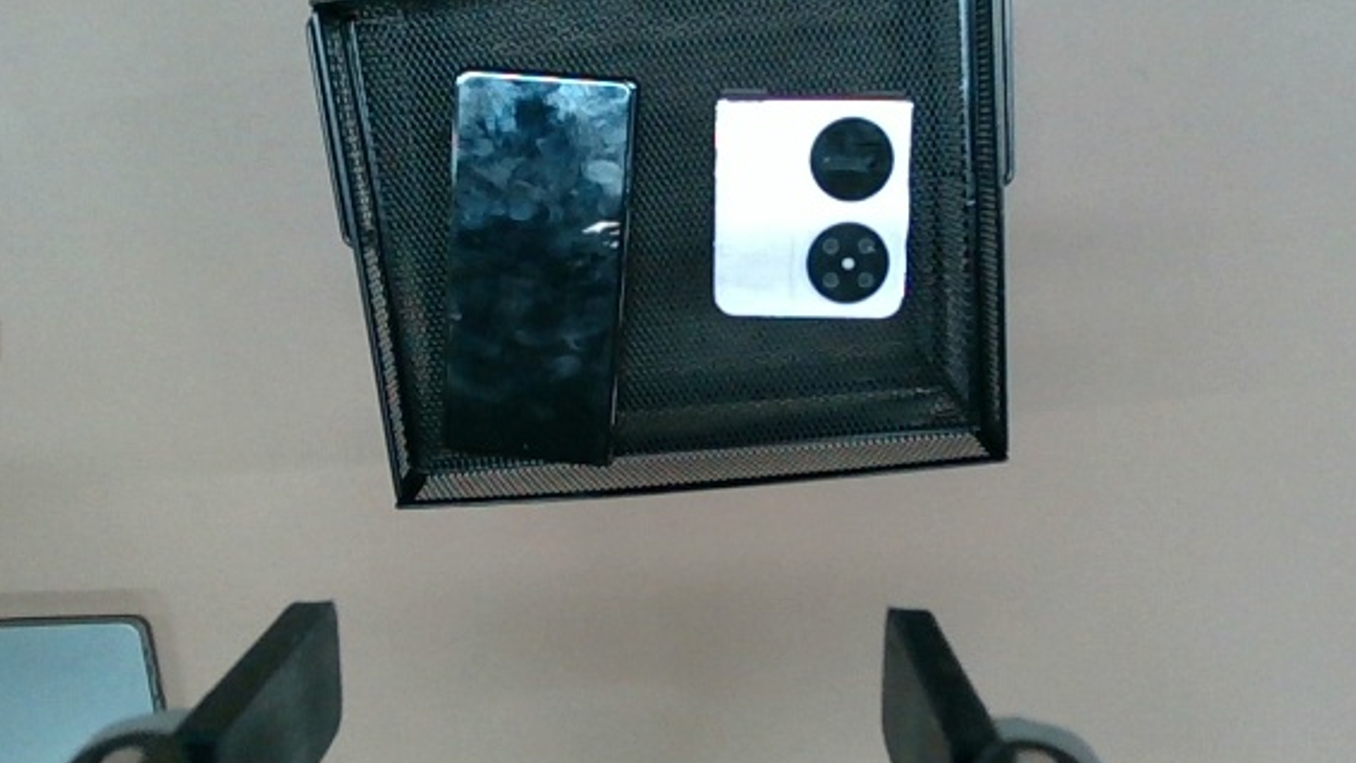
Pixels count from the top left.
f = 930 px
Let me know the length of the slab located at (536, 266). Round it. 0.16m
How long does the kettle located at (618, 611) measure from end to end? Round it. This photo doesn't show any kettle.
